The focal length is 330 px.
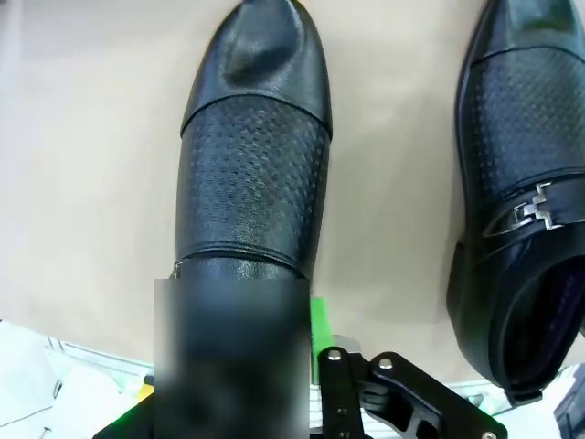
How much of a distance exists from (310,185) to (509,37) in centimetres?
14.2

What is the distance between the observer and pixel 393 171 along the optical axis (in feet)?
0.653

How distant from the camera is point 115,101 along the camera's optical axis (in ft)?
0.627

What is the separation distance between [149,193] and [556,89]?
26.0 cm

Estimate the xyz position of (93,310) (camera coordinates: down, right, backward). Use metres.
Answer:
(0.079, -0.185, -0.265)

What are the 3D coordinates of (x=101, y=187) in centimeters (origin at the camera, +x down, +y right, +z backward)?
(-2.8, -14.1, -21.6)

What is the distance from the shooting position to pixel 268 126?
13.2cm

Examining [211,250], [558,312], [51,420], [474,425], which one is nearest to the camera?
[474,425]

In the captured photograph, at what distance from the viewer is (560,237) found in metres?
0.116

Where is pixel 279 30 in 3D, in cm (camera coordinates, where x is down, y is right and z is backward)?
(-10.0, -0.7, -15.2)

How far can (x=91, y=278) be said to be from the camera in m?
0.250

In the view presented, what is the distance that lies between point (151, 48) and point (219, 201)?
0.431 feet

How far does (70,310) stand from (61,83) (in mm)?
210

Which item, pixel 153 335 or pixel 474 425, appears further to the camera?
pixel 153 335

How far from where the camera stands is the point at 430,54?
0.168 meters

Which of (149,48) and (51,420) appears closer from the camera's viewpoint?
(149,48)

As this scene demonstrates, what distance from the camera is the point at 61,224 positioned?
232mm

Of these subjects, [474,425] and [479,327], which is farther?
[479,327]

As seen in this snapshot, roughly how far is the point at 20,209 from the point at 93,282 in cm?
10.0

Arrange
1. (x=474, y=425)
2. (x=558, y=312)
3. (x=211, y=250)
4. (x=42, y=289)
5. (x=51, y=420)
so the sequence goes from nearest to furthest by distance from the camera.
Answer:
1. (x=474, y=425)
2. (x=211, y=250)
3. (x=558, y=312)
4. (x=42, y=289)
5. (x=51, y=420)

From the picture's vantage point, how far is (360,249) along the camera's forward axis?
0.221m

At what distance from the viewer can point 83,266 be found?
0.807 feet

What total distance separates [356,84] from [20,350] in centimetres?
80.3
